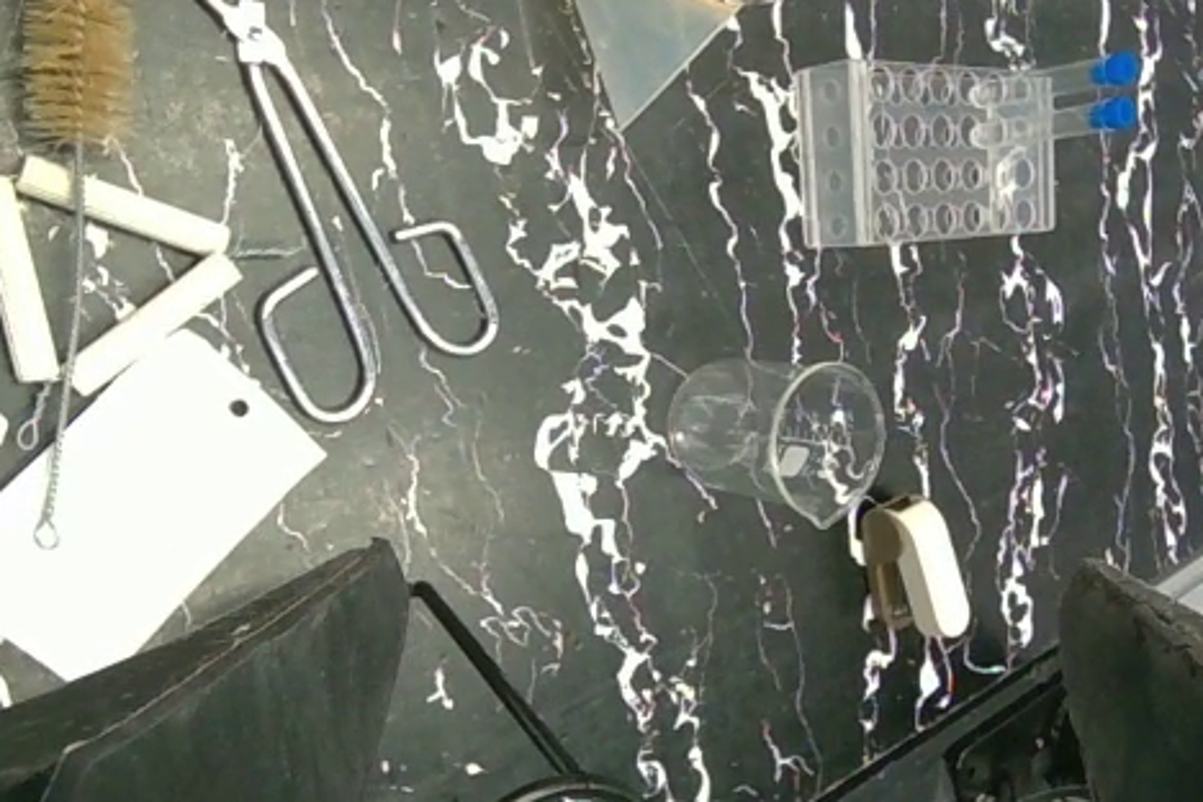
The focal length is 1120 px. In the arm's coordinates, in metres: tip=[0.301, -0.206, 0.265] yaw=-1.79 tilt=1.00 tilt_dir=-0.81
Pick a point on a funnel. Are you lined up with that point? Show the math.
Funnel: pixel (651, 21)
Spot straight below the gripper: (207, 431)
Offset right in the picture ≈ 0.149 m
Offset up in the picture ≈ 0.140 m
Picture right, in the arm's axes = (cos(yaw), sin(yaw)) = (cos(-1.79), sin(-1.79)) = (-0.217, -0.976)
Picture up, in the arm's axes = (-sin(yaw), cos(yaw)) = (0.976, -0.217)
Move = offset right × picture right + offset up × picture up = 0.149 × (-0.217, -0.976) + 0.140 × (0.976, -0.217) = (0.104, -0.176) m
New position = tip + move = (0.301, -0.206) + (0.104, -0.176) = (0.405, -0.382) m
Distance to move = √(0.104² + (-0.176)²) = 0.204 m
Lined up (within 0.02 m)? 0.204 ≥ 0.02, so no
